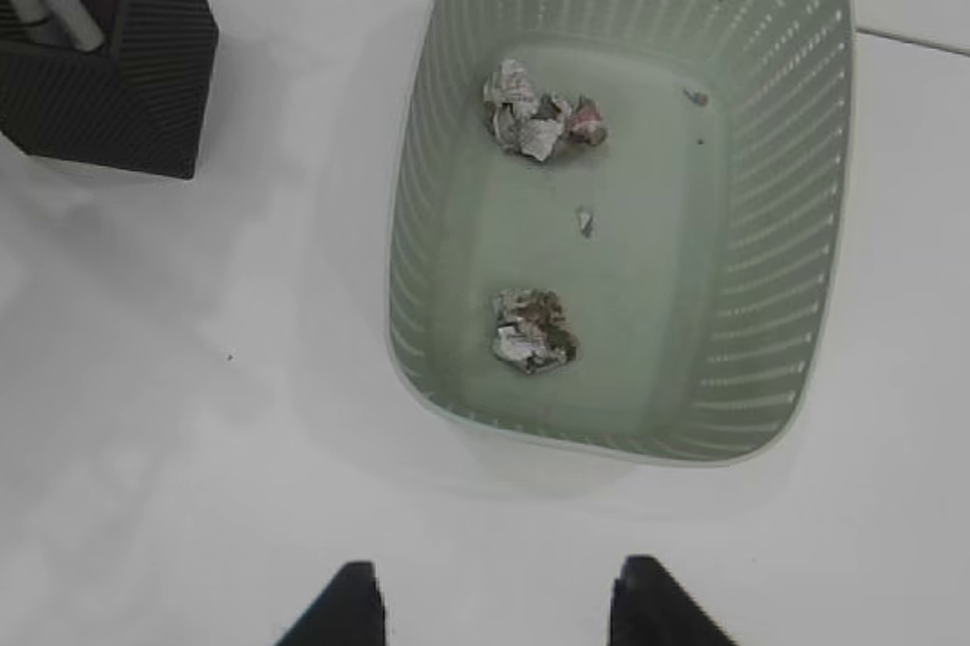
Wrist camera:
The gripper must shift which way to line up with the basket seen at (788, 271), left or right? Answer in JSON.
Answer: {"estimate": "right"}
Find the left/right offset of the pen holder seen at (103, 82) relative to the tips of the gripper. Answer in mm. Answer in JSON. Count right as positive.
Answer: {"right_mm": -127}
Still short of the pen holder after the jaws advance 400 mm straight ahead? Answer in JSON.
Answer: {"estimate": false}
Along the gripper's forward direction, how far do the fingertips have left to the basket (mm)? Answer in JSON.
Answer: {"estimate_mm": 233}
